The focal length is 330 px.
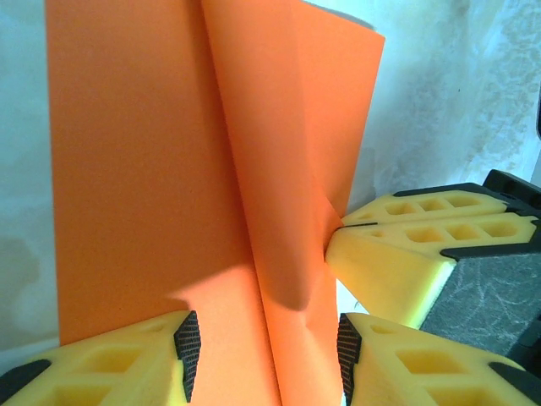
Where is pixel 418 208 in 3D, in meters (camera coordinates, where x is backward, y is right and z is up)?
(-0.128, 0.059, -0.001)

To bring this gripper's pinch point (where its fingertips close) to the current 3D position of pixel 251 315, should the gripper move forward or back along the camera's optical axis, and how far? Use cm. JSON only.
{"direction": "forward", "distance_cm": 1.8}

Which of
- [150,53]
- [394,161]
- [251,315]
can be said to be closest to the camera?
[150,53]

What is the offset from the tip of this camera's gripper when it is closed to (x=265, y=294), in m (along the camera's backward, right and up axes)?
(-0.016, -0.001, 0.005)

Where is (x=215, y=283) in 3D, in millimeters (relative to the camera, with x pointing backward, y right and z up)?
(-96, -14, -23)

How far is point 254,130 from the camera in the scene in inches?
3.25

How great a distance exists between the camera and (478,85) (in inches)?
8.02

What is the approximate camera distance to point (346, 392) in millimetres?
90

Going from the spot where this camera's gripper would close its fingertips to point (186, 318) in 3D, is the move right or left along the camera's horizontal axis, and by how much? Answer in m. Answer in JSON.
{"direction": "left", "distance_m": 0.021}

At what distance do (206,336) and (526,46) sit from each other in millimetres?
311

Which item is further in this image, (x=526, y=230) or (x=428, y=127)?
(x=428, y=127)

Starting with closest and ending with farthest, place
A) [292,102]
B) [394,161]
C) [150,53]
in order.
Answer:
[150,53], [292,102], [394,161]

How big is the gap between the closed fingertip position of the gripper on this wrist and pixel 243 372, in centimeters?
3.6

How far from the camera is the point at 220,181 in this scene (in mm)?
87

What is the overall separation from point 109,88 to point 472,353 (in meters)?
0.089

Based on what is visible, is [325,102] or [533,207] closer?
[325,102]

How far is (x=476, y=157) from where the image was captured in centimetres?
24.4

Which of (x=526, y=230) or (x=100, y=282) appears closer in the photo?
(x=100, y=282)

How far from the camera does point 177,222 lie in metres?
0.082

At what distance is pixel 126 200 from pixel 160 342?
31 millimetres

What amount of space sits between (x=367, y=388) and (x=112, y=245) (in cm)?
6.5

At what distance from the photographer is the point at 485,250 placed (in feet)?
0.311

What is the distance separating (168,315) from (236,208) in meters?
0.033

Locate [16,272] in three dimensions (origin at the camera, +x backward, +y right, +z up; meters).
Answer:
(-0.061, -0.046, -0.012)

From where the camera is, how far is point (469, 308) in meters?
0.098

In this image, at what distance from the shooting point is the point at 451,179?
0.718ft

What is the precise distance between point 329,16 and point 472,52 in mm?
133
